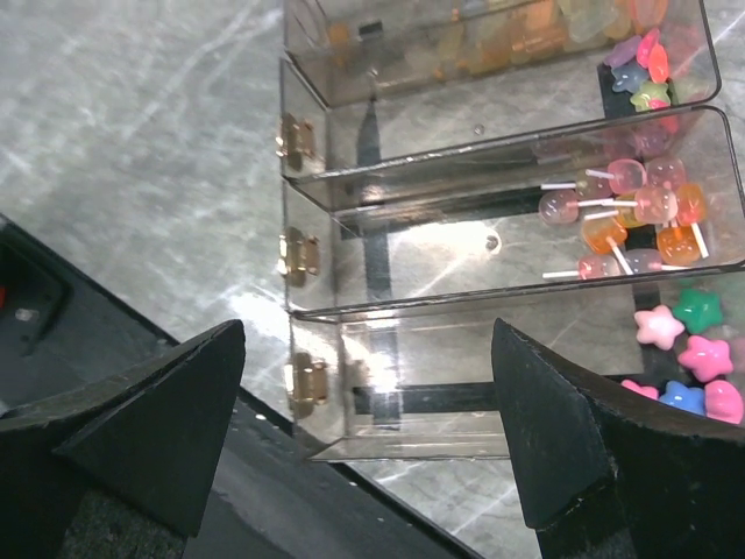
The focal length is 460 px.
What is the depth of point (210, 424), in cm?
12.0
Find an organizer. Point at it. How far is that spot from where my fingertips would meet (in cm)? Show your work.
Where the fingertips would meet: pixel (365, 334), depth ~ 14.9 cm
Organizer: pixel (501, 70), depth ~ 30.7 cm
Ahead = object depth - fingertip depth = 30.7 - 14.9 = 15.8 cm
Right of the fingertips ~ 8.6 cm
Down from the fingertips ~ -15.8 cm
Distance = sqrt(ahead**2 + right**2 + down**2) = sqrt(15.8**2 + 8.6**2 + (-15.8)**2) = 23.9 cm
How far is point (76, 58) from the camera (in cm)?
43.5
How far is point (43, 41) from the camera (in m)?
0.454
